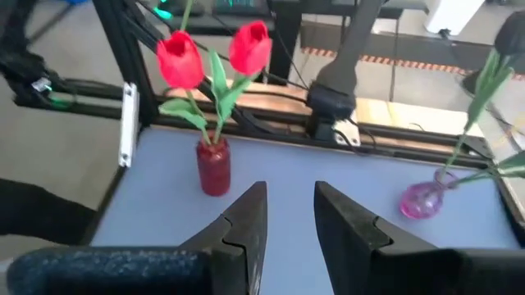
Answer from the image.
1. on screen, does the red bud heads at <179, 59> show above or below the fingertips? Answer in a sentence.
The red bud heads at <179, 59> appears above the fingertips in the picture.
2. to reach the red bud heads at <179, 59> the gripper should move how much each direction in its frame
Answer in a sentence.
Getting the fingertips onto the red bud heads at <179, 59> requires moving 8.9 cm left, 4.8 cm up and 15.4 cm forward.
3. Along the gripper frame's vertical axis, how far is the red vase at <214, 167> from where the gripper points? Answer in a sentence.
In gripper coordinates, the vertical correction needed to align with the red vase at <214, 167> is 11.3 cm down.
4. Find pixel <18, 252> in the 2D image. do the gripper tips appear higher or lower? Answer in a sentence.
The gripper tips are higher in the 2D image.
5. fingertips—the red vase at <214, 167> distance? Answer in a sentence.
From the fingertips, the distance to the red vase at <214, 167> comes to 30.7 cm.
